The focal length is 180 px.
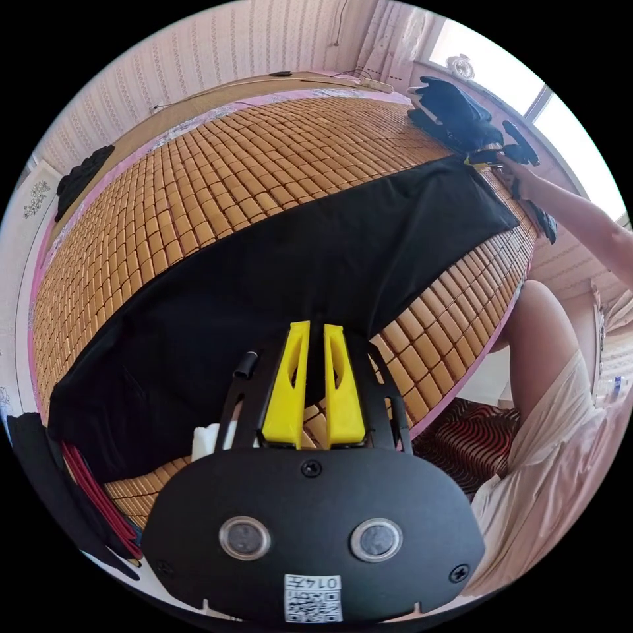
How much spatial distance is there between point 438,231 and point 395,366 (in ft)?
0.799

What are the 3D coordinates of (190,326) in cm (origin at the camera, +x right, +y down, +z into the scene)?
(-15.1, 0.4, 18.6)

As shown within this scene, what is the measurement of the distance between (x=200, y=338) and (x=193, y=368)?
3.6 centimetres

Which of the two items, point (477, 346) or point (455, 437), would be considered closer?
point (477, 346)

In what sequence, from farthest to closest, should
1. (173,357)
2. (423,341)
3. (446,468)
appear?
1. (446,468)
2. (423,341)
3. (173,357)

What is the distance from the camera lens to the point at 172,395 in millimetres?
169

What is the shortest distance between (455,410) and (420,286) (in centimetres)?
43.3

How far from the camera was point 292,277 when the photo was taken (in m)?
0.210

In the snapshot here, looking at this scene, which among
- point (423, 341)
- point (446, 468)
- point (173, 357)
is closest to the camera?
point (173, 357)

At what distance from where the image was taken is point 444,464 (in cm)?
31.6

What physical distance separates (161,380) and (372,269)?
0.976 ft

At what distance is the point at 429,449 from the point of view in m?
0.392

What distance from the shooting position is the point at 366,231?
23.4 cm

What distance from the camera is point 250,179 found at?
261mm

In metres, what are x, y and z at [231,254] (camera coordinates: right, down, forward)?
(-0.111, -0.087, 0.210)

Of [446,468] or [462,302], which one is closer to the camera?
[462,302]

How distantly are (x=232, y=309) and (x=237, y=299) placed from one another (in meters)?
0.014

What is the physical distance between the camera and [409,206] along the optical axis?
9.97 inches

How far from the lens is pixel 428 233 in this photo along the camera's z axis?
0.821ft

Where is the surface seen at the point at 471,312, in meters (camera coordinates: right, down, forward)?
(0.242, -0.018, 0.237)

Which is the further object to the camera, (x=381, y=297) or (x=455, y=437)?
(x=455, y=437)

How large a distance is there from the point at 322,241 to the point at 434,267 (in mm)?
174

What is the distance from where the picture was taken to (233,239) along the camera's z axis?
0.214 metres
